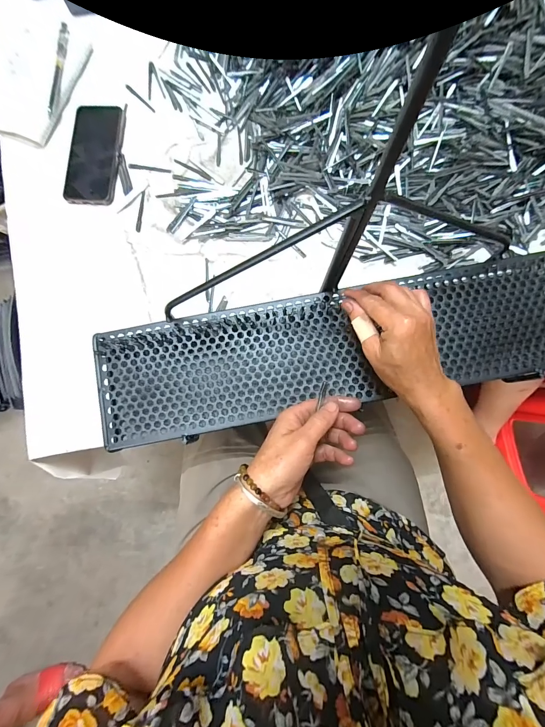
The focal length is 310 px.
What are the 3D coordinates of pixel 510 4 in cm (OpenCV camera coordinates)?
(34.4, -51.8, 44.2)

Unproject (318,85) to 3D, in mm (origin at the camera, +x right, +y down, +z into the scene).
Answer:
(72, -436, 480)

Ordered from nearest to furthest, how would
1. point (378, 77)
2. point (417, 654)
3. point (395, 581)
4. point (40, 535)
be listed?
point (417, 654) → point (395, 581) → point (378, 77) → point (40, 535)

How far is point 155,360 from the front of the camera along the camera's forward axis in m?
0.38

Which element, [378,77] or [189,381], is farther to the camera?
[378,77]

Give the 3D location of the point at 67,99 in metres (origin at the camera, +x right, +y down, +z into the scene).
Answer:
(-0.338, -0.437, 0.507)

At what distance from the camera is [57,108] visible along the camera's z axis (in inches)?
19.84

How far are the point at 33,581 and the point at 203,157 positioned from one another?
1.32 m

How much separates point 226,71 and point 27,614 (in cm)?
156.5

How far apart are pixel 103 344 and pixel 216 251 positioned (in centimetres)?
21.3

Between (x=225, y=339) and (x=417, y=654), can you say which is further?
(x=225, y=339)

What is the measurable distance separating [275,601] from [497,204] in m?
0.56

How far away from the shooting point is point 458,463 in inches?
11.39

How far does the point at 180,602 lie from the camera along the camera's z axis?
0.27 metres

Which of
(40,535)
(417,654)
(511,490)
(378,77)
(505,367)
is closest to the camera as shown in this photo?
(417,654)

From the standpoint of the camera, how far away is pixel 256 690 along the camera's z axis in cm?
16.9

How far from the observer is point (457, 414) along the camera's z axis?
0.943 ft

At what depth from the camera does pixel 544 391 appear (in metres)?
0.72

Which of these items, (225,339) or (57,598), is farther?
(57,598)

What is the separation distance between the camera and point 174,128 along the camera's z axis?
50.6 centimetres

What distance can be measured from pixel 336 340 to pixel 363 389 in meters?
0.07

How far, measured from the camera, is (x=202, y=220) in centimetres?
47.1

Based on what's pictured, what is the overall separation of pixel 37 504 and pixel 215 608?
3.434 feet
